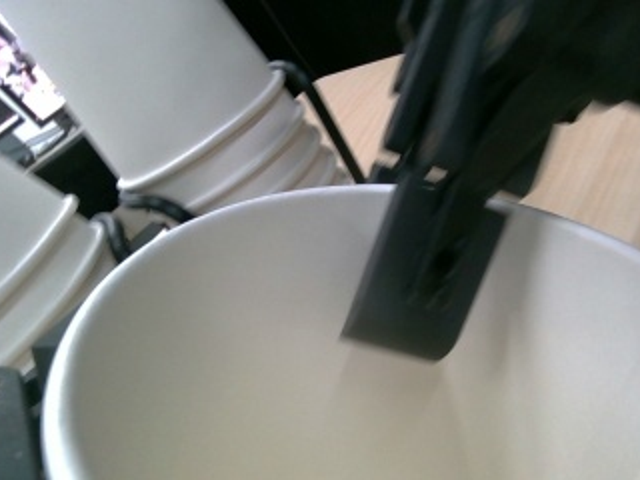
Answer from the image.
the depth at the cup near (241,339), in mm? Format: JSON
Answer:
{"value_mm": 88}
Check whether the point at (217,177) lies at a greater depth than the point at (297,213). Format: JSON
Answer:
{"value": true}
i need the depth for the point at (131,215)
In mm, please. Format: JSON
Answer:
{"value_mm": 179}
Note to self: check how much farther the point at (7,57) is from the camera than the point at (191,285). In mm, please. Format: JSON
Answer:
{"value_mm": 1490}
